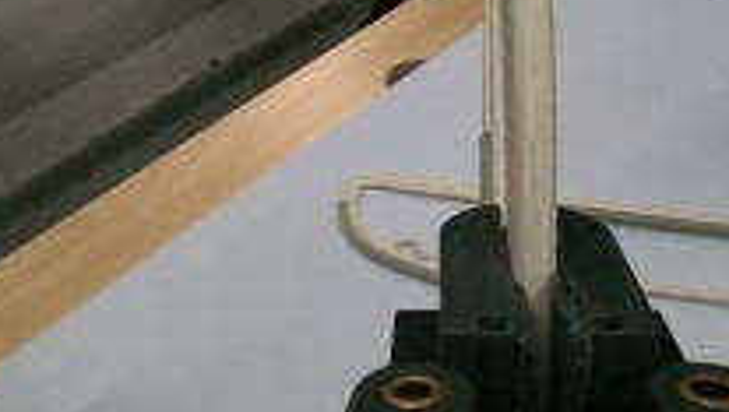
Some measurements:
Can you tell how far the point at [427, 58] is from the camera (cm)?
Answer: 62.9 centimetres
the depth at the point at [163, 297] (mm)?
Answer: 460 millimetres
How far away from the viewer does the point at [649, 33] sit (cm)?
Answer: 58.4 centimetres
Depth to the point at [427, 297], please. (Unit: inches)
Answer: 17.1 inches
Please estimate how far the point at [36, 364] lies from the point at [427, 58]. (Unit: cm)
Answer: 36.7 centimetres
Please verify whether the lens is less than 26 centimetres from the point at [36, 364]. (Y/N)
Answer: N
